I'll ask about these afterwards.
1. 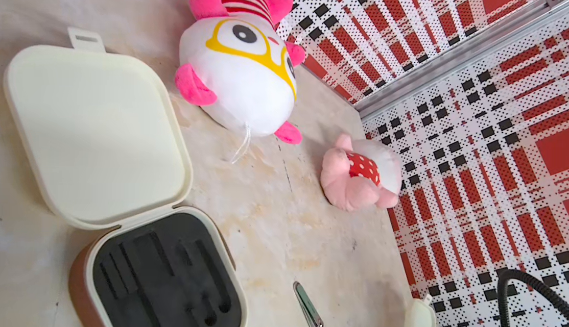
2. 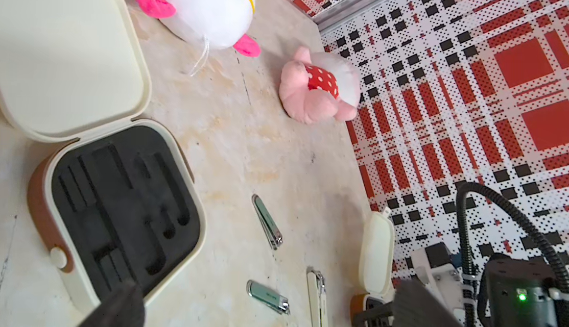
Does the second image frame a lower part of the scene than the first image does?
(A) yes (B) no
A
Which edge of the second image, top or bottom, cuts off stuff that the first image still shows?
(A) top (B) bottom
A
